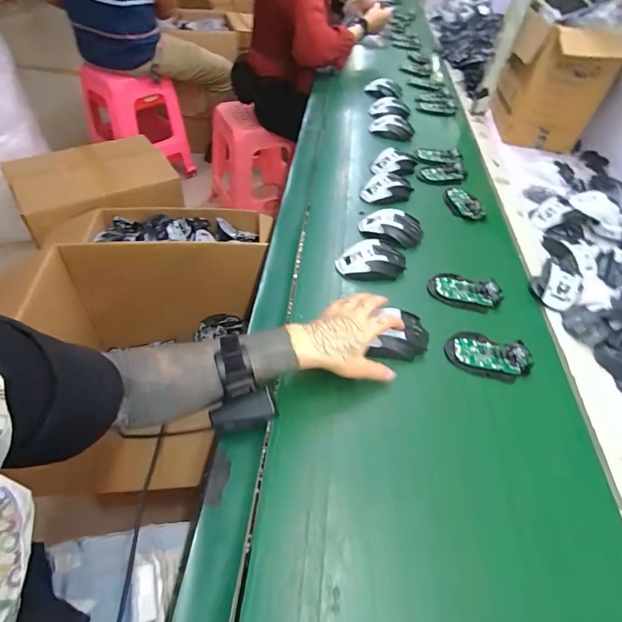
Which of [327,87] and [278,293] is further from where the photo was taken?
[327,87]

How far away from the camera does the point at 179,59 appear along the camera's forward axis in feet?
5.955

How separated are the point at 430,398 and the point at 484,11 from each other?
6.628ft

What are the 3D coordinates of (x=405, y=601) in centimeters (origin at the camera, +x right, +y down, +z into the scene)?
(13.9, 42.9, 59.7)

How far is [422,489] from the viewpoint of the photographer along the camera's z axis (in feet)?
2.227

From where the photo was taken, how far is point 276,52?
4.627 ft

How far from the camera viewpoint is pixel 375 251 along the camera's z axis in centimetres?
68.2

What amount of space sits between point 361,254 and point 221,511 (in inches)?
17.05

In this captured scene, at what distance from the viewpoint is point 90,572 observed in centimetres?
47.1

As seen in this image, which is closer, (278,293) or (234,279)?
(278,293)

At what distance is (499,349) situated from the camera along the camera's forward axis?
1.921 ft

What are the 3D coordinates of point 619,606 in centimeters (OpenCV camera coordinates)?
(38.8, 37.2, 51.2)

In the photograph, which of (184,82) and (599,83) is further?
(184,82)

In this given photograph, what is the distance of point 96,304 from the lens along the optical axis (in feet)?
3.040

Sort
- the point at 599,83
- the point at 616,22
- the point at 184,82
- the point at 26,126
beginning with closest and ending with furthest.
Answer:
the point at 616,22, the point at 599,83, the point at 26,126, the point at 184,82

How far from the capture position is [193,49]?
1.836 meters

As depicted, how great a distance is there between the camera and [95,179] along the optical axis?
4.535 ft

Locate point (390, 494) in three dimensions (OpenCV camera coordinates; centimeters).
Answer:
(13.4, 31.2, 68.8)

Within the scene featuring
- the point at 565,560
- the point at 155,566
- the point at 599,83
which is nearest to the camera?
the point at 155,566

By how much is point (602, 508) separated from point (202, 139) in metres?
2.285

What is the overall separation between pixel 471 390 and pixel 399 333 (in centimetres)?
21.7

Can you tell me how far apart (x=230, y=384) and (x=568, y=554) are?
53.1 centimetres

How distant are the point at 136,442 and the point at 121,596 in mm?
244
